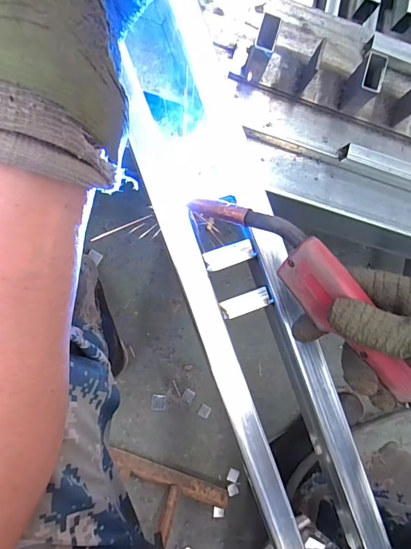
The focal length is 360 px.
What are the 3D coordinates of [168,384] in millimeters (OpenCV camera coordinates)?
(-72, 215, 708)

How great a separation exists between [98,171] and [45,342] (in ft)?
0.277

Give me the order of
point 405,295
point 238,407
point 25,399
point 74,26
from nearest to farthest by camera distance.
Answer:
point 74,26
point 25,399
point 405,295
point 238,407

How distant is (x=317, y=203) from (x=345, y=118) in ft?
0.330

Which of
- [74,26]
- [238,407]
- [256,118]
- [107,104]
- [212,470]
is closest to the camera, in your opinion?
[74,26]

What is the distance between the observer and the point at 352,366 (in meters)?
0.290

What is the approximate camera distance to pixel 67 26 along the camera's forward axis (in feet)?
0.392

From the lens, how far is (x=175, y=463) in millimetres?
709

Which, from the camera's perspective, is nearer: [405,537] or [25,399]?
[25,399]

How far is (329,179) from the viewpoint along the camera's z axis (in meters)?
0.449

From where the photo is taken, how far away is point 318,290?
0.939 feet

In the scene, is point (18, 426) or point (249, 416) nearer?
point (18, 426)

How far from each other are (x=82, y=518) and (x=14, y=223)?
0.833 ft

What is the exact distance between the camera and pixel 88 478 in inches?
11.37

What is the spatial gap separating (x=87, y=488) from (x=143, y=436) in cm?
44.3

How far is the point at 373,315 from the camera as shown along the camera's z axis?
10.17 inches

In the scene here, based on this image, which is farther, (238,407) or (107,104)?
(238,407)

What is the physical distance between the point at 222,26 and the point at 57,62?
36.1cm

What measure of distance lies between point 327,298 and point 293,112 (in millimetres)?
246

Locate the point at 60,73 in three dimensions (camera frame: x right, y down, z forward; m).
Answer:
(-0.050, -0.069, 0.124)

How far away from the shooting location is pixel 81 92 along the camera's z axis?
0.437ft

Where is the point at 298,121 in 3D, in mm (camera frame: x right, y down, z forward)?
(108, -176, 418)

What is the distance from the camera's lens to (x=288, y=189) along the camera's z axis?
0.441 meters
